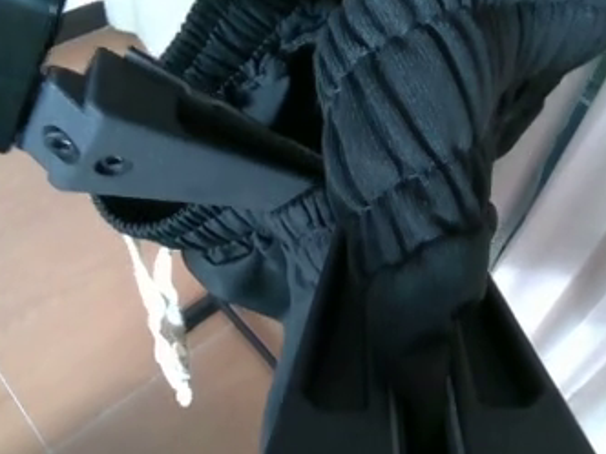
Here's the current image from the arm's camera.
Input: Is the surface at x=8, y=243 farther from the camera than the surface at x=539, y=288, or is it the other way around? Format: JSON
Output: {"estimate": "surface at x=8, y=243"}
Input: Can you tell how far the surface at x=15, y=274 is from the camera (centimetres)? Format: JSON
Output: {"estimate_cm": 126.2}
Input: How far is the surface at x=528, y=194 from me, looking through this camera (centimetres)? Format: JSON
Output: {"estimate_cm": 88.0}
Input: Which is closer to where the photo was taken from, the surface at x=595, y=126 or the surface at x=83, y=369? Format: JSON
Output: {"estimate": "surface at x=595, y=126"}
Input: Camera distance of the surface at x=575, y=340 (centimetres)? Format: JSON
Output: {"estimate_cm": 101.2}
Input: Quick check: how far is the surface at x=575, y=340 from the surface at x=595, y=126 (centimetres)? Format: JSON
Output: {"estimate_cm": 45.8}
Input: Work out how far the surface at x=83, y=369 is from the surface at x=15, y=274. Answer in centimetres. Format: JSON
Output: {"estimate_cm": 26.6}
